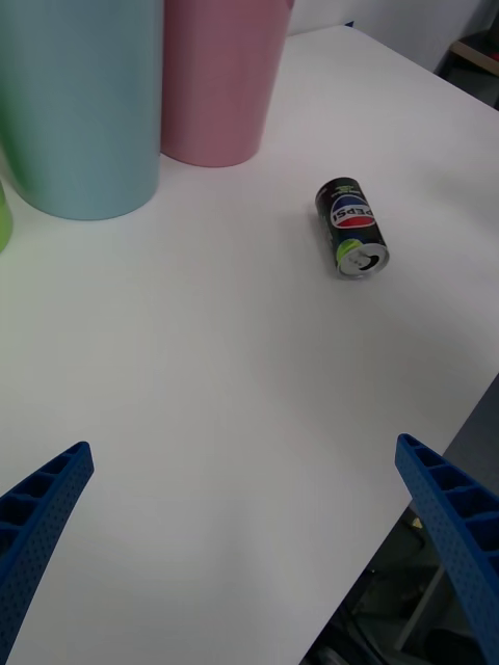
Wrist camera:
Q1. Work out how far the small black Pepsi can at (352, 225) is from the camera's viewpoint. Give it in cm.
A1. 40.0

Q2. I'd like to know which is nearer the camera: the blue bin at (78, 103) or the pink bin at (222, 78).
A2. blue bin

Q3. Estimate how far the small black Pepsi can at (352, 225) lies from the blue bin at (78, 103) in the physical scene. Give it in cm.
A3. 25.8

